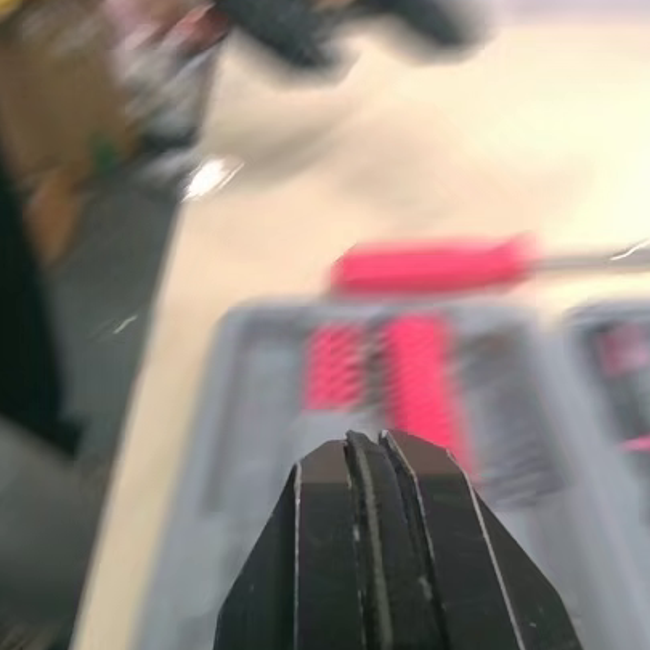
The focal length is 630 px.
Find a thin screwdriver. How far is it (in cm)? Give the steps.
Pixel: (450, 264)
Edges: (512, 238), (515, 283)
Size in pixels = √((515 - 512)² + (283 - 238)²) = 45 px
True size ≈ 2.1 cm
Depth = focal length · true size / size in pixels = 630 · 2.1 / 45 = 29.4 cm
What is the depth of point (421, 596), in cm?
6.1
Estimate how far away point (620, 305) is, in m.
0.25
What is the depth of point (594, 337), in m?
0.24
